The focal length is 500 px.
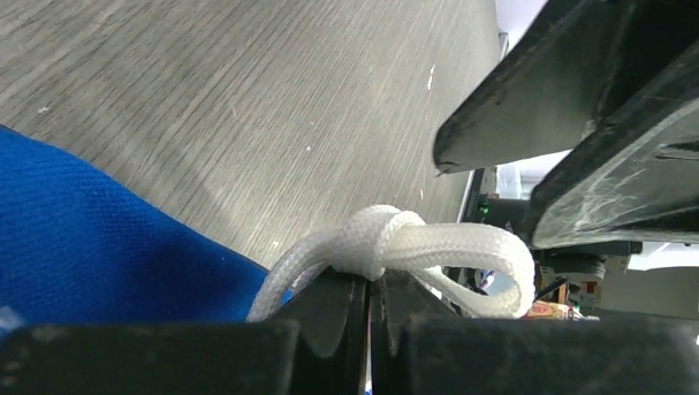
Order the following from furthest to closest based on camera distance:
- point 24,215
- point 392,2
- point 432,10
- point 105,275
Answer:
point 432,10 → point 392,2 → point 105,275 → point 24,215

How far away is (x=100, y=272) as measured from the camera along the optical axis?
9.1 cm

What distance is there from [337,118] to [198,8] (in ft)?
0.322

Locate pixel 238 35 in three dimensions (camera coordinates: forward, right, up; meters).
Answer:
(0.173, -0.038, 0.057)

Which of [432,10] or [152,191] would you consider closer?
[152,191]

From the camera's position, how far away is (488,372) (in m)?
0.032

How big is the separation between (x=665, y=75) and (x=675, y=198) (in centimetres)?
3.7

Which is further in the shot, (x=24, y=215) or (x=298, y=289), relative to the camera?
(x=298, y=289)

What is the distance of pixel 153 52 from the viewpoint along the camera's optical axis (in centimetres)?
14.1

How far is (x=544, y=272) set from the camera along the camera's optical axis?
1.525 feet

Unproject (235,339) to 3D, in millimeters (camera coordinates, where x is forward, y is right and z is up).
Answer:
(36, -8, -10)

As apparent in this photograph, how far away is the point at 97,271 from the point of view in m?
0.090

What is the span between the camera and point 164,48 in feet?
0.473

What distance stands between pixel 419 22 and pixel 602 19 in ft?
0.727

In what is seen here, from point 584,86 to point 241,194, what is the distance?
0.120 m

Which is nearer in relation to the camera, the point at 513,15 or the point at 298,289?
the point at 298,289

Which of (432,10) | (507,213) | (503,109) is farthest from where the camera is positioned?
(507,213)

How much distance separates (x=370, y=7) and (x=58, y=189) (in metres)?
0.224

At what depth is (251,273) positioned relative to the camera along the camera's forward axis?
0.138m

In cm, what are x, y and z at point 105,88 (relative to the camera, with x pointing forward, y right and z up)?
(12.8, -6.2, 2.8)

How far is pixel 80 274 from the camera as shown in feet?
0.277

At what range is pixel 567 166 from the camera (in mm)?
109

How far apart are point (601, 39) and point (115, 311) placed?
5.67 inches
